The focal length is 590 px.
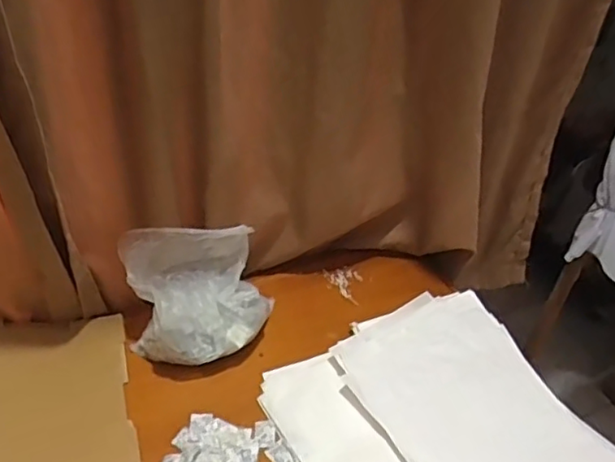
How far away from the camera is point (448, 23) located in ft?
2.514

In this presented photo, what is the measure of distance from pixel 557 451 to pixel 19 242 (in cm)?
76.5

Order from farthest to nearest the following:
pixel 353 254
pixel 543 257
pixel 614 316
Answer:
pixel 543 257 → pixel 614 316 → pixel 353 254

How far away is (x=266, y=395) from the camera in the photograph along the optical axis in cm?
86.2

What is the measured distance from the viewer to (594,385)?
1817 millimetres

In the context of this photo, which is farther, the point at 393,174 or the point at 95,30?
the point at 393,174

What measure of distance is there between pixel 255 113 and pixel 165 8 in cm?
21.8

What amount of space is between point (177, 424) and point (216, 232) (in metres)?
0.279

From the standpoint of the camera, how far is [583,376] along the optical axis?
72.25 inches

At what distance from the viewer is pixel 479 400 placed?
852 millimetres

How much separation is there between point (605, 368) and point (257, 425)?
1.368 meters

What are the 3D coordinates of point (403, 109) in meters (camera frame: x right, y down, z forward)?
(0.147, -0.186, 0.914)

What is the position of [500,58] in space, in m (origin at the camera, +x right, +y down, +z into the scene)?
(0.292, -0.262, 0.906)

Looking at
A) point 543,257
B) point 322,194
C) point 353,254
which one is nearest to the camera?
point 322,194

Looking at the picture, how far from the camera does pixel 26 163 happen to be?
0.672 m

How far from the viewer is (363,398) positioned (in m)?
0.841

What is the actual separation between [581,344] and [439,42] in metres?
1.376

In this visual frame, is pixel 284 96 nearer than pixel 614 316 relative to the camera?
Yes

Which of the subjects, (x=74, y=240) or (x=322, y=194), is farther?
(x=322, y=194)

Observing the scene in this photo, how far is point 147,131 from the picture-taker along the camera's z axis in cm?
75.3

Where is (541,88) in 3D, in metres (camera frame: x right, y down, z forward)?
(0.382, -0.233, 0.976)

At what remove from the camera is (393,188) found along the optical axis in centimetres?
100.1

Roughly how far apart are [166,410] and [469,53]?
634 mm
